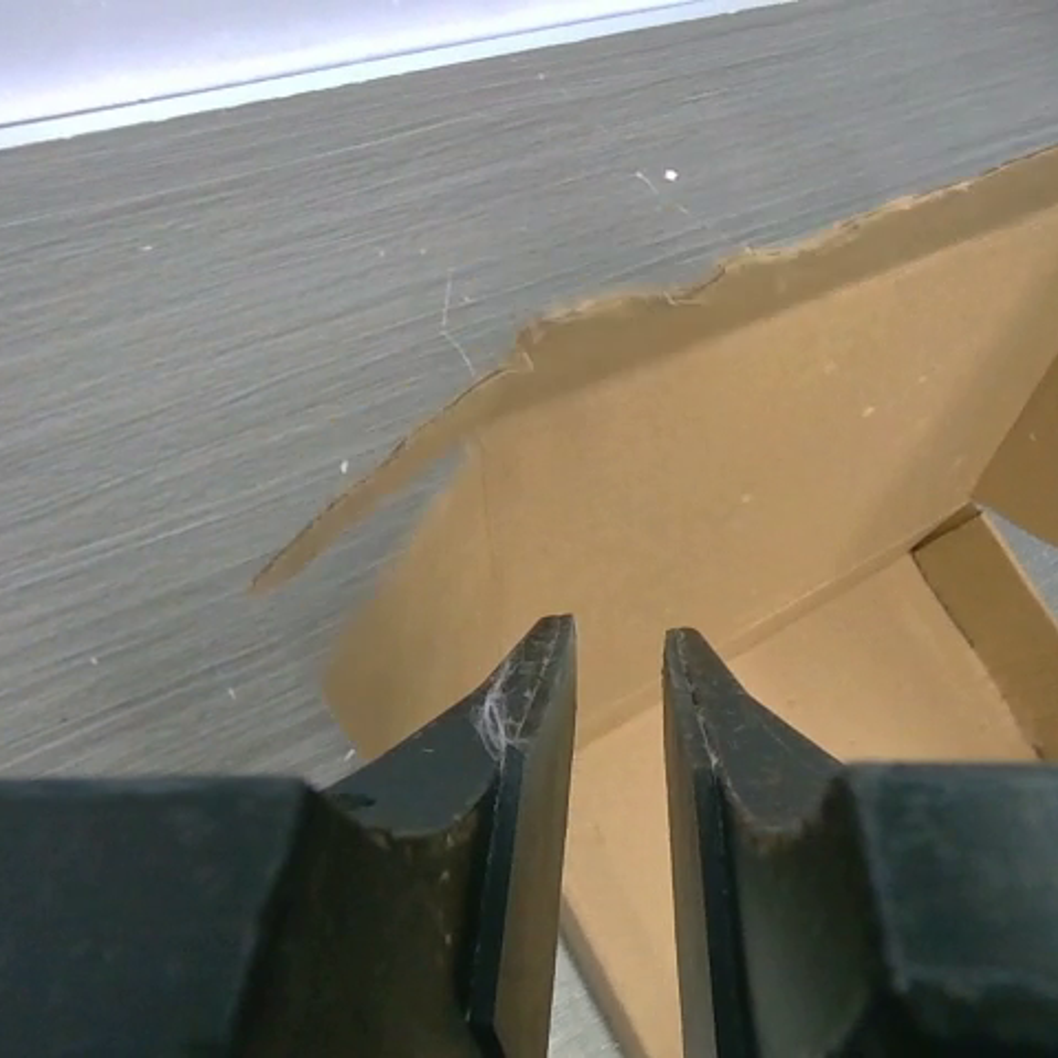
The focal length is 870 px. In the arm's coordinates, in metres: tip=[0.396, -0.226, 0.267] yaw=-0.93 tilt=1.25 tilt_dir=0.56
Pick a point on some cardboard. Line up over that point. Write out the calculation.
Cardboard: pixel (757, 457)
Spot straight below the gripper: (470, 767)
Offset right in the image ≈ 0.067 m
Offset up in the image ≈ 0.081 m
Image right, in the arm's axes = (cos(yaw), sin(yaw)) = (cos(-0.93), sin(-0.93)) = (0.598, -0.802)
Image up, in the arm's axes = (-sin(yaw), cos(yaw)) = (0.802, 0.598)
Move = offset right * image right + offset up * image up = 0.067 * (0.598, -0.802) + 0.081 * (0.802, 0.598) = (0.105, -0.005) m
Target = tip + move = (0.396, -0.226) + (0.105, -0.005) = (0.501, -0.231) m
Length of the move = sqrt(0.105^2 + (-0.005)^2) = 0.105 m
Lined up already (within 0.02 m)? 0.105 >= 0.02, so no
